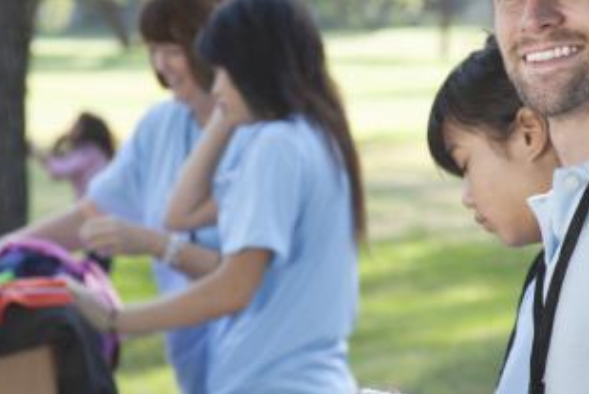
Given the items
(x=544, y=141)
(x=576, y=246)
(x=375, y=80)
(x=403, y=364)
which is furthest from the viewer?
(x=375, y=80)

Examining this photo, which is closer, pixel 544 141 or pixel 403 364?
pixel 544 141

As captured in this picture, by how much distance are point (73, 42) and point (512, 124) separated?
7511 cm

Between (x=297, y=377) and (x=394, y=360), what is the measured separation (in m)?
7.98

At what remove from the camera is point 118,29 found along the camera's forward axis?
200 feet

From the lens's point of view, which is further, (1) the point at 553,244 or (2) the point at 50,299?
(2) the point at 50,299

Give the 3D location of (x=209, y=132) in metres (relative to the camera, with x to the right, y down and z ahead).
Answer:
(-0.20, -0.16, 4.72)

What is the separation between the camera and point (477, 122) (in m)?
2.71

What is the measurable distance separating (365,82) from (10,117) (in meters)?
40.9

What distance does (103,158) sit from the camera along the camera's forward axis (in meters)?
8.60

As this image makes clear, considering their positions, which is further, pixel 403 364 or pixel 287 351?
pixel 403 364

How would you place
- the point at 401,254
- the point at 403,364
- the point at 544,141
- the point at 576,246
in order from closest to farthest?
1. the point at 576,246
2. the point at 544,141
3. the point at 403,364
4. the point at 401,254

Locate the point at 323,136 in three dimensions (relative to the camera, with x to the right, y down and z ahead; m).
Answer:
(0.06, -0.13, 4.21)

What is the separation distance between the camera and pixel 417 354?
12413 millimetres

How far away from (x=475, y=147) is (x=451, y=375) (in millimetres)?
8749

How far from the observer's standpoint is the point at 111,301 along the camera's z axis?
447 centimetres

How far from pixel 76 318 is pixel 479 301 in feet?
36.9

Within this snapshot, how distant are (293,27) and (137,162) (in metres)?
1.13

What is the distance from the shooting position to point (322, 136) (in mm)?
4206

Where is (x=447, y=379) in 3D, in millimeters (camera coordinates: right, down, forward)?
(879, 1047, 11263)

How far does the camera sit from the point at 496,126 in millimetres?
2699

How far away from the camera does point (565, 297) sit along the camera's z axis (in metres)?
2.07

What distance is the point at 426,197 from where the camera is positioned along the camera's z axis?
24.9 meters
